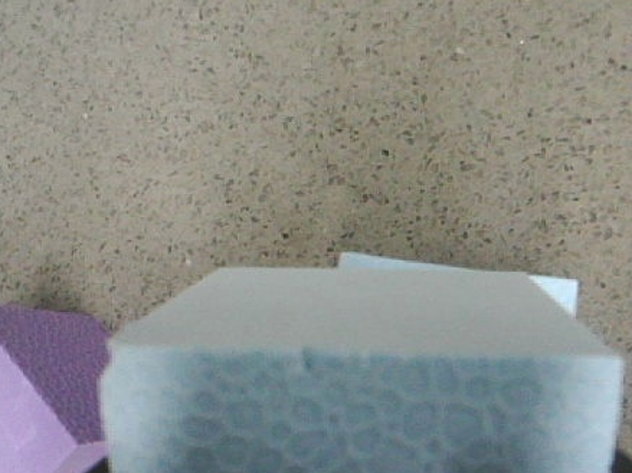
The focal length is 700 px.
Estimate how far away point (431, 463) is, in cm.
7.9
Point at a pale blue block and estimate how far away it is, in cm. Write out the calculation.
Location: (360, 457)
Opposite edges: (111, 465), (609, 468)
Apparent size = √((609 - 111)² + (468 - 465)²) = 498 px
Actual size ≈ 5.7 cm
Depth = focal length · actual size / apparent size = 700 · 5.7 / 498 = 8.0 cm
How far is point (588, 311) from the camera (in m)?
0.22
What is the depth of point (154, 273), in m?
0.27
